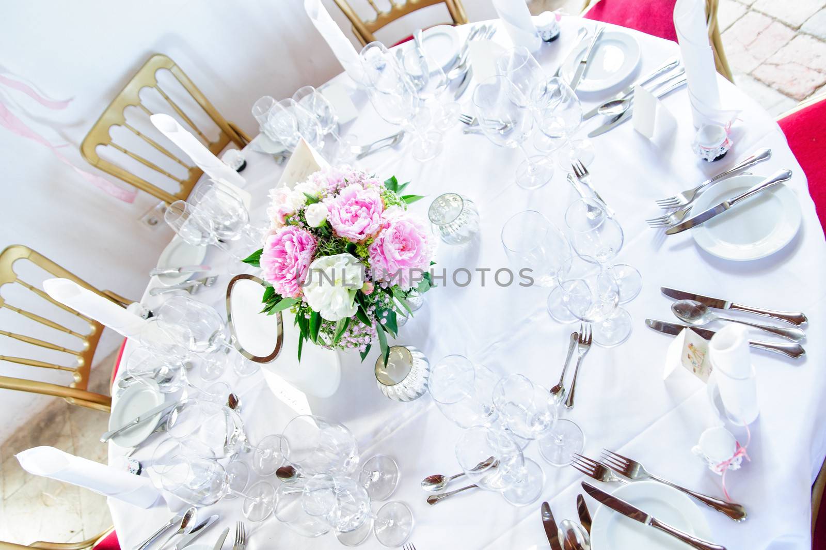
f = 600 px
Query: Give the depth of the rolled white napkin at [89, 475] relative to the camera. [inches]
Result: about 36.8 in
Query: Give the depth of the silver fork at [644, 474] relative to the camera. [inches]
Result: about 30.0 in
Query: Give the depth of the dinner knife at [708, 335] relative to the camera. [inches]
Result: about 31.3 in
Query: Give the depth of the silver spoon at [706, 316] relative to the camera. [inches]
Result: about 32.3 in
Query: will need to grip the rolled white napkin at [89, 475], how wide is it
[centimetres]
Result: about 4.0 cm
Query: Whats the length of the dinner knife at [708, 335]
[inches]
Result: about 8.2 in
